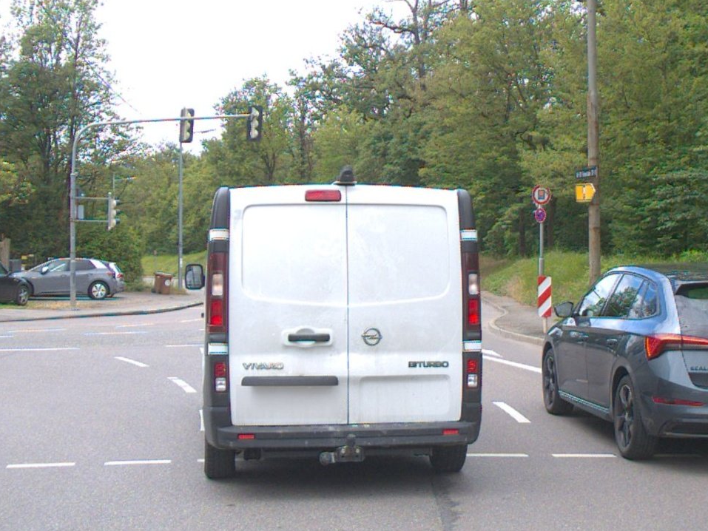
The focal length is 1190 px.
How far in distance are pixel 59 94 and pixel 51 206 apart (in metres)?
5.01

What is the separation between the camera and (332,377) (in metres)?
7.43

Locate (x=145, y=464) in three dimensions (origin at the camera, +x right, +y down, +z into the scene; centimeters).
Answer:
(-154, 140, 887)

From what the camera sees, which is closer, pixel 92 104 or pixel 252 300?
pixel 252 300

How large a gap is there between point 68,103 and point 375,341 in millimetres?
49697

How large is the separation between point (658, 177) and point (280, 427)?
23.0 meters

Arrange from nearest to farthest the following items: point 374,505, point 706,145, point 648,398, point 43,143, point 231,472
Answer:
point 374,505 < point 231,472 < point 648,398 < point 706,145 < point 43,143

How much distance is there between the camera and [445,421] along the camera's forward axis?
24.5 ft

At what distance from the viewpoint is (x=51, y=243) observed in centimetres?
5655

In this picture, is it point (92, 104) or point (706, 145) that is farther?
point (92, 104)

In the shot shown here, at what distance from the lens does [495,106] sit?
6061 cm

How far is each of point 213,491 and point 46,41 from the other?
50632mm

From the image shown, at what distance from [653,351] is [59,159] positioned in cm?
5014

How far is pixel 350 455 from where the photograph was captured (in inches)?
287

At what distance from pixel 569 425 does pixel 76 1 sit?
4799 cm

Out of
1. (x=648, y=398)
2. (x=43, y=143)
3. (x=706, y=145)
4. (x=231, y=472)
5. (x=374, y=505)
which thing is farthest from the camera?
(x=43, y=143)

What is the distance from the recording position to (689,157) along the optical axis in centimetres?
3000

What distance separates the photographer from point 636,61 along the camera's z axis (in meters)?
30.8

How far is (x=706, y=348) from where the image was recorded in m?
8.37

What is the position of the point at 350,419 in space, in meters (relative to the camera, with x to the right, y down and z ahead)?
(-0.02, 0.91, 7.39)

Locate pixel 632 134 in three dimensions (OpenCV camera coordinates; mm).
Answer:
(7428, -3333, 31653)

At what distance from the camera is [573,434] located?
10320mm
